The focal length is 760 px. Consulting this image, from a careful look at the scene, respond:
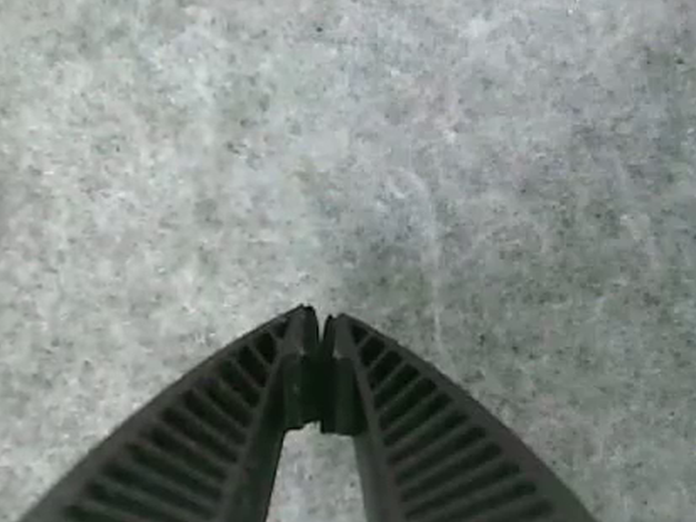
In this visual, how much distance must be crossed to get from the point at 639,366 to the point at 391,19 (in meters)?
0.077

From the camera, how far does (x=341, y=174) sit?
0.141 meters

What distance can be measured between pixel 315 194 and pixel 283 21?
0.111ft

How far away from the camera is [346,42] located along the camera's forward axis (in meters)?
0.141

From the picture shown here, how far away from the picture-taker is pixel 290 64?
14.2cm

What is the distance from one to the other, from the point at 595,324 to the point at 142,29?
0.330 ft

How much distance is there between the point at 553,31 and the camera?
0.138 meters

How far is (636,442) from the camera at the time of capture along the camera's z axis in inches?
5.32

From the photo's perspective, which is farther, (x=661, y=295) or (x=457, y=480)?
(x=661, y=295)

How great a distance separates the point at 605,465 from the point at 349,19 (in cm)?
9.2

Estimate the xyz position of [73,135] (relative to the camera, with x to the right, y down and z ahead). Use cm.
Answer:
(-5.2, -2.4, 14.6)

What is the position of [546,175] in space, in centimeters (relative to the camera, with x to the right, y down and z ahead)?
(3.6, -1.5, 13.7)

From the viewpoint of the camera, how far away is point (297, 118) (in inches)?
5.57

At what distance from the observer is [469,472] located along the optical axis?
0.306 ft

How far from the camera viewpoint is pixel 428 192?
5.48 inches

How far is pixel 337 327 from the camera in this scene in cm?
12.3

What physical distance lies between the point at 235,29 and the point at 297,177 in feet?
0.102

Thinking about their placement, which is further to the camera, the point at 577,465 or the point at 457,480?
the point at 577,465

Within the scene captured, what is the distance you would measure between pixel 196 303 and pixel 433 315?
0.144ft

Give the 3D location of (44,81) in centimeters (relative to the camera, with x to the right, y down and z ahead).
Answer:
(-5.8, -3.5, 14.6)

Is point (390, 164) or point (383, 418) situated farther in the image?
point (390, 164)
